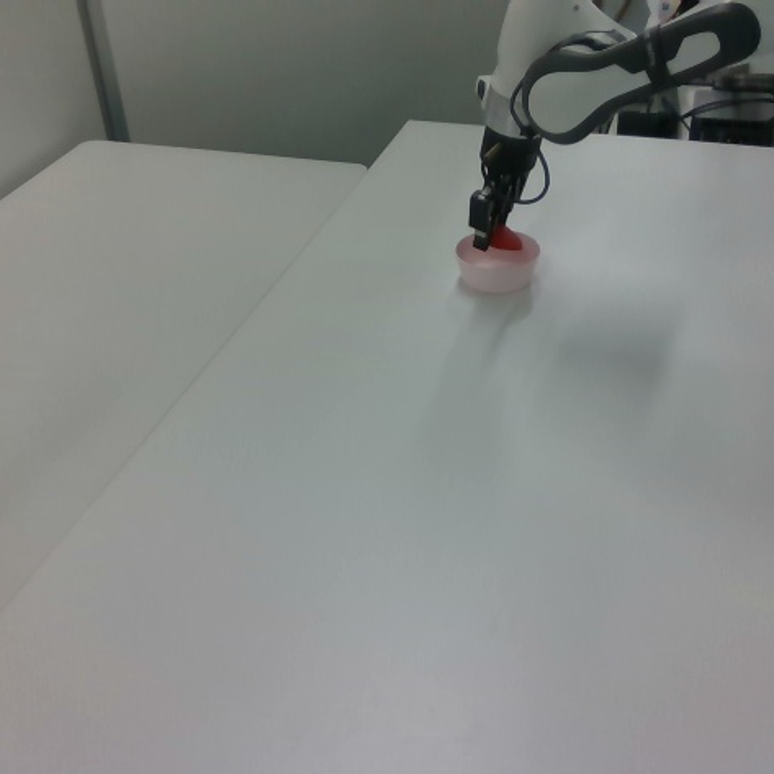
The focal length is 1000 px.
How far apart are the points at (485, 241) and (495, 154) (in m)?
0.133
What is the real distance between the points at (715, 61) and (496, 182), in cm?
34.6
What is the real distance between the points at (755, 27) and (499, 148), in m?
0.358
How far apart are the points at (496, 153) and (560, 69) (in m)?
0.204
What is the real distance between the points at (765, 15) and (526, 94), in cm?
25.5
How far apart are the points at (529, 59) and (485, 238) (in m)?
0.261
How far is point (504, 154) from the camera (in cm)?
127.1
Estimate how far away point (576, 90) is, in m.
1.075
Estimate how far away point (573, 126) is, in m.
1.099
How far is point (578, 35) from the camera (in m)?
1.154
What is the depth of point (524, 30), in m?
1.160
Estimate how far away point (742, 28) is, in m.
0.981
